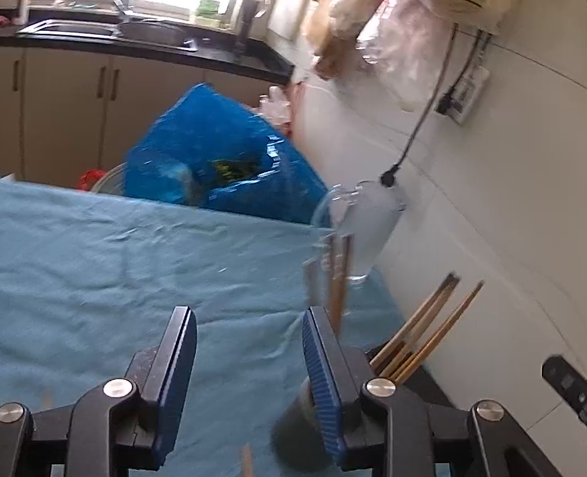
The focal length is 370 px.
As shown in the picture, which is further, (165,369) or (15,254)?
(15,254)

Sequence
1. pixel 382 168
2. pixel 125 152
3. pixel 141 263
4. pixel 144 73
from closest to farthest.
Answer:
pixel 141 263, pixel 382 168, pixel 144 73, pixel 125 152

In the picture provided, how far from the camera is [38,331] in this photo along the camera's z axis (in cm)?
32.0

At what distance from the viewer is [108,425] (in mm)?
61

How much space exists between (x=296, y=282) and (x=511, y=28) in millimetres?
580

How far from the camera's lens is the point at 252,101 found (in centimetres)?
143.7

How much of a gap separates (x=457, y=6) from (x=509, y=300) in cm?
47.7

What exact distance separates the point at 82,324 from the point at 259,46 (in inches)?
67.22

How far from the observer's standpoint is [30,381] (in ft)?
0.90

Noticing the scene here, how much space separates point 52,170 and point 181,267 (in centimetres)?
127.5

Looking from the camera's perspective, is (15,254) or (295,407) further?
(15,254)

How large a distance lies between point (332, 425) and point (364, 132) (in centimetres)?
92.0

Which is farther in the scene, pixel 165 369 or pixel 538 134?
pixel 538 134

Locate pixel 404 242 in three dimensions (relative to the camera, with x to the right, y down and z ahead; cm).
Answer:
(23.4, 0.9, 76.1)

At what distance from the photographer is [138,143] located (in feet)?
2.26

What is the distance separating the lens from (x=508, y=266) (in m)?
0.52

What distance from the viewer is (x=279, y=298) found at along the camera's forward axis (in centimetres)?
51.2

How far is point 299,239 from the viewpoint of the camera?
646 mm

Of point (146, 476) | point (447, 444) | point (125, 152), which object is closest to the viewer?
point (447, 444)

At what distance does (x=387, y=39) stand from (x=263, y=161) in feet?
1.21

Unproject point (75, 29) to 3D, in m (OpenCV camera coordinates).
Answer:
(-0.906, -0.894, 1.189)

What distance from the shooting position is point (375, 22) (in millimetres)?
634

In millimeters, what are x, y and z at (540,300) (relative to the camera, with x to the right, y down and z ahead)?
(369, 94, 456)
